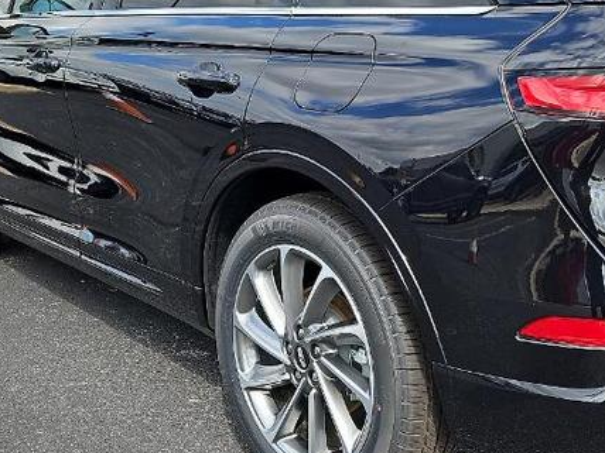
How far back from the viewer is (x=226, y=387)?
2.72 meters

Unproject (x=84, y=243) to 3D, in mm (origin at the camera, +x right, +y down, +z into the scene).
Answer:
(-782, 57, 3409)

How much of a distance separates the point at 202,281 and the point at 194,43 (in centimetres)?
71

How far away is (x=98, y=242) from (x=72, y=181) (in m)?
0.26

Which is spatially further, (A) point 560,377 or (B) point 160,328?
(B) point 160,328

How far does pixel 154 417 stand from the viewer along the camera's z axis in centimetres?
306

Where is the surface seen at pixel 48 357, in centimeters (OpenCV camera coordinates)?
(-94, 49, 357)

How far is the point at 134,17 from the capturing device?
3062mm

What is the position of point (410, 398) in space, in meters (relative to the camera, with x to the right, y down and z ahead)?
(0.25, 0.39, 2.10)

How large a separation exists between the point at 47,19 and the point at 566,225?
98.7 inches

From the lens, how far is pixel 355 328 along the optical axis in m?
2.24

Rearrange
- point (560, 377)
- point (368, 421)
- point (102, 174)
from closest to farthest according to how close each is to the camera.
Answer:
point (560, 377)
point (368, 421)
point (102, 174)

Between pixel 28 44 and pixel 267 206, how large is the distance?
1659mm

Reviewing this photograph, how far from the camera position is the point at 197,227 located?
2742 millimetres

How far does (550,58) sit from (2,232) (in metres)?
2.99

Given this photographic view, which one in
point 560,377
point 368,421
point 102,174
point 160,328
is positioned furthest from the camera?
point 160,328

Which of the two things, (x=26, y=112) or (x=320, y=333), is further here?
(x=26, y=112)

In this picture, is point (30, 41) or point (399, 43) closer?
point (399, 43)

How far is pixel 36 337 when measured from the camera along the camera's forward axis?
3.76 metres

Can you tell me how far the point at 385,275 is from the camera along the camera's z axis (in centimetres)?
211

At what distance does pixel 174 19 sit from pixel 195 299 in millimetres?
875

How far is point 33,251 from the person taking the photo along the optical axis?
16.0ft

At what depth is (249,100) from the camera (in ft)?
7.96
